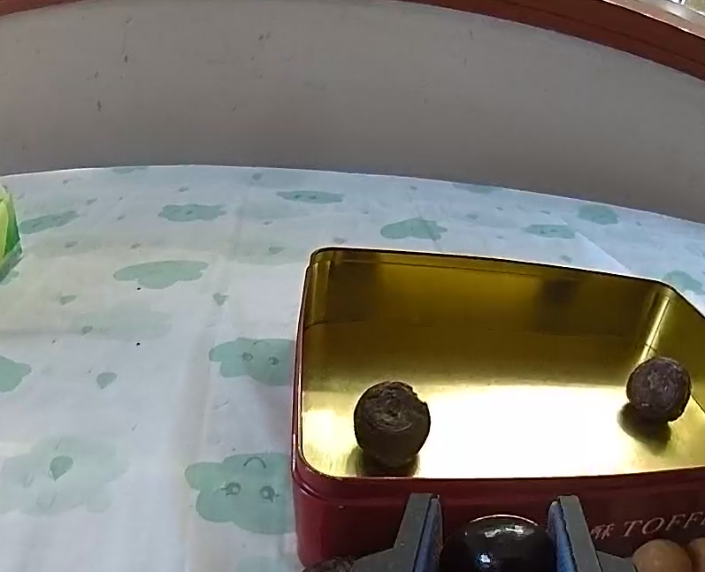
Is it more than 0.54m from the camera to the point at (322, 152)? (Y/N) Y
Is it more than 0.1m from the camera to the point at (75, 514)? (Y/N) Y
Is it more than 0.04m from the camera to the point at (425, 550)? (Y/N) Y
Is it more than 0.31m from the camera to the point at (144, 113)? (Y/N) Y
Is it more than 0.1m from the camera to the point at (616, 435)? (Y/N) Y
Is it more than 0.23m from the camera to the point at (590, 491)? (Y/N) N
